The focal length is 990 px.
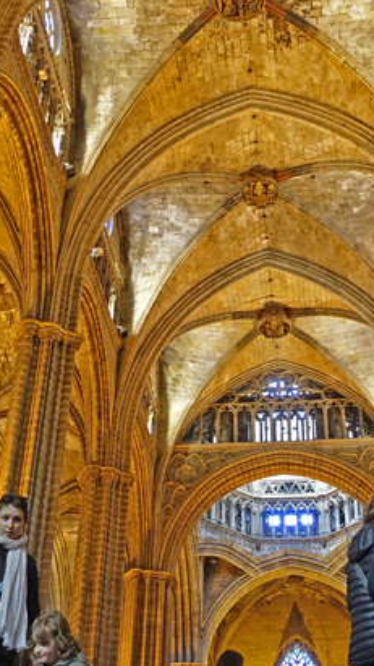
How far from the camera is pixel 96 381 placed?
75.9 feet

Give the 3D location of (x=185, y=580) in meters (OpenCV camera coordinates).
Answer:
(-0.05, 8.28, 34.30)

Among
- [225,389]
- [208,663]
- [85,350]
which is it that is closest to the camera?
[85,350]

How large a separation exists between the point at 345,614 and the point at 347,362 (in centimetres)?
1280

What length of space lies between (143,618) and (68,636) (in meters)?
22.3

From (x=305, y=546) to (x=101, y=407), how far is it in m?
15.4

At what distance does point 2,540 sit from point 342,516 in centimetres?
3244

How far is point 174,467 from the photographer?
1144 inches

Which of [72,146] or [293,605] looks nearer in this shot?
[72,146]

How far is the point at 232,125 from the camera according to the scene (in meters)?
21.6

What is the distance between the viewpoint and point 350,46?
18.4 metres

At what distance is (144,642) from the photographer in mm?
25643

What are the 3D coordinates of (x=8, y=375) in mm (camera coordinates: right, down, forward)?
(-4337, 1001, 24320)

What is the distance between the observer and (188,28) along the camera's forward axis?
1877cm

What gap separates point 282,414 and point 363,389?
9.15 feet

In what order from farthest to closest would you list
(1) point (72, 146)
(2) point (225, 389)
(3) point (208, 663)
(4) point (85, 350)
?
1. (3) point (208, 663)
2. (2) point (225, 389)
3. (4) point (85, 350)
4. (1) point (72, 146)

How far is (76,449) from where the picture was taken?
28.8 meters

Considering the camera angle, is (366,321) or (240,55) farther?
(366,321)

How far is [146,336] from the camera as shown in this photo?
24.1 metres

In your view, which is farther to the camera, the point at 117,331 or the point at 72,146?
the point at 117,331

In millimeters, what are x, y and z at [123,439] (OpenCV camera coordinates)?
(-1432, 2395, 22779)

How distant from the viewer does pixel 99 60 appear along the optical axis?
19250 mm

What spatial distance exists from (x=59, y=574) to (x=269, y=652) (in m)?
8.92
